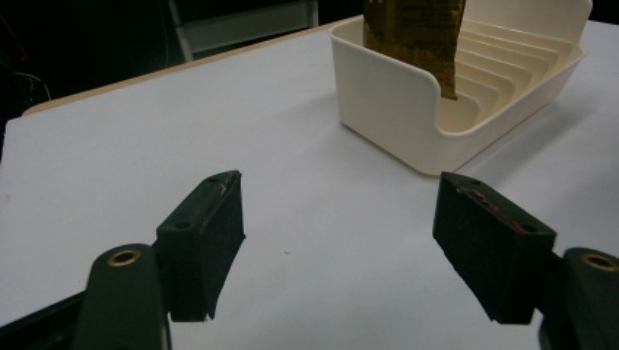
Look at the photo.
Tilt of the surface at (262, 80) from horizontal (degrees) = 0
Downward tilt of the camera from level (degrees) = 43
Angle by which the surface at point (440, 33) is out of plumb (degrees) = 3
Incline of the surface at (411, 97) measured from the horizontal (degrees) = 86
